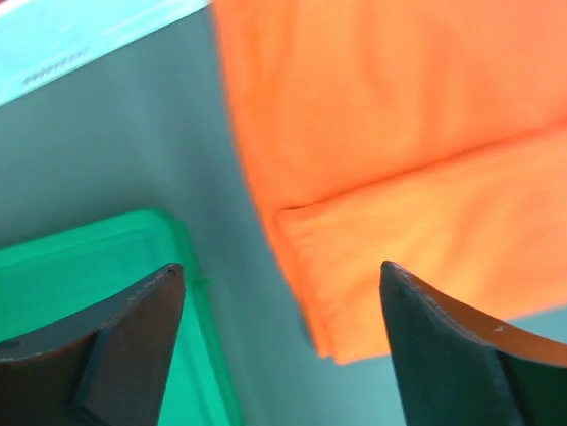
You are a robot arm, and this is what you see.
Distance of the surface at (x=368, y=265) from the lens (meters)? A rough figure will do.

Around 0.30 meters

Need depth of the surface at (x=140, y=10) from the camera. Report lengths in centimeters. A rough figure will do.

Around 26 centimeters

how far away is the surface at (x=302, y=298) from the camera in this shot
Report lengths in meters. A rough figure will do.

Around 0.30 meters

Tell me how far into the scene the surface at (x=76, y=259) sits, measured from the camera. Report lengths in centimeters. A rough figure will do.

Around 31 centimeters

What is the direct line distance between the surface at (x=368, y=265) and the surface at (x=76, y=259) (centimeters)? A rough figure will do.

Around 23 centimeters

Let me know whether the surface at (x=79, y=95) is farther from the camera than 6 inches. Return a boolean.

True

